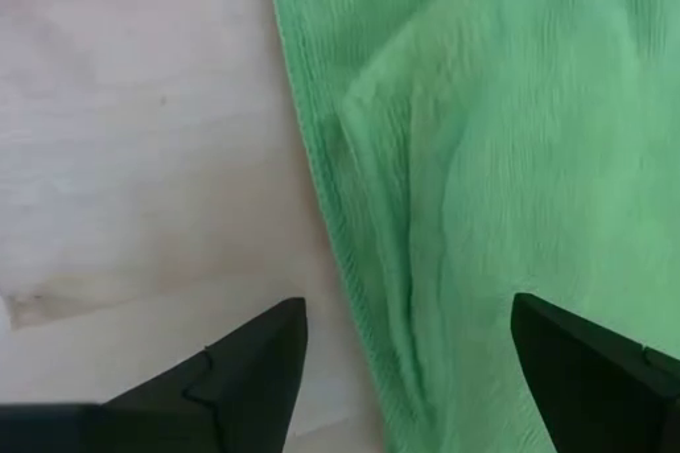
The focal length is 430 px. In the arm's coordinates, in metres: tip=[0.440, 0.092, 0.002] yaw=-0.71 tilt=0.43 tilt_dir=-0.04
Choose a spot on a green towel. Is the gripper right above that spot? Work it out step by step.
Green towel: pixel (543, 157)
Spot straight below the gripper: (412, 316)
Gap right in the picture: about 0.034 m
Gap up in the picture: about 0.040 m
Picture right, in the arm's axes = (cos(yaw), sin(yaw)) = (cos(-0.71), sin(-0.71)) = (0.758, -0.652)
Picture up, in the arm's axes = (-sin(yaw), cos(yaw)) = (0.652, 0.758)
Move = gap right * picture right + gap up * picture up = 0.034 * (0.758, -0.652) + 0.040 * (0.652, 0.758) = (0.052, 0.008) m
Goal = tip + move = (0.440, 0.092) + (0.052, 0.008) = (0.492, 0.100) m
Distance to move = sqrt(0.052^2 + 0.008^2) = 0.053 m
Lined up (within 0.02 m)? 0.053 >= 0.02, so no
